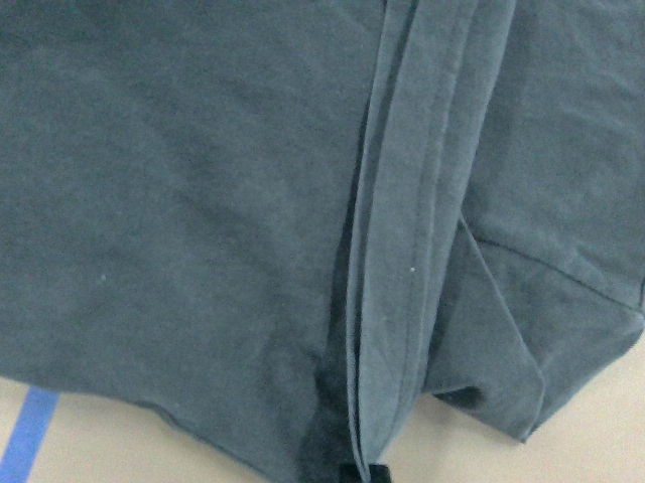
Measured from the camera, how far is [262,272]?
16.6cm

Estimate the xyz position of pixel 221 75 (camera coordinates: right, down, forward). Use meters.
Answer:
(-0.038, -0.061, 0.172)

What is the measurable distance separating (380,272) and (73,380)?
0.11 meters

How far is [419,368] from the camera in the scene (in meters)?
0.17

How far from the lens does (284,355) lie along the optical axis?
16.4 cm

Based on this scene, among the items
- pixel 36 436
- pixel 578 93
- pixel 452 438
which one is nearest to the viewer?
pixel 36 436

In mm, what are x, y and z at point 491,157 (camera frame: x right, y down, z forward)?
(67, -33, 187)

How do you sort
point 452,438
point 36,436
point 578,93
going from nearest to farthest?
point 36,436 → point 452,438 → point 578,93

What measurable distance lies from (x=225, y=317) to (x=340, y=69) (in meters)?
0.10

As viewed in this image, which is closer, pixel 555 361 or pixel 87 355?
pixel 87 355

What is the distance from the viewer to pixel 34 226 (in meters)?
0.16

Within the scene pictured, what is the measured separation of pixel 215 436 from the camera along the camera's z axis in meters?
0.16

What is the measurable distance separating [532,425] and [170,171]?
16.5 cm

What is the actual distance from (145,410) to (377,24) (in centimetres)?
16.7

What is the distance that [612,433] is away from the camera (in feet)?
0.61

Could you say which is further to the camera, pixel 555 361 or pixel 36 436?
pixel 555 361

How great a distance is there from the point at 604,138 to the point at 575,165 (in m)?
0.02

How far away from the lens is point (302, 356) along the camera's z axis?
0.16 metres

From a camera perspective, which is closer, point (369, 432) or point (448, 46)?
point (369, 432)

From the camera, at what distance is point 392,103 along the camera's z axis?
0.18 metres

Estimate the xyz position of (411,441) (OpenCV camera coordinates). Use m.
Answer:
(0.033, 0.075, 0.173)

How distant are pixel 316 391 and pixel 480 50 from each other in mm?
146

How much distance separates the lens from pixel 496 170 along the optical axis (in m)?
0.19
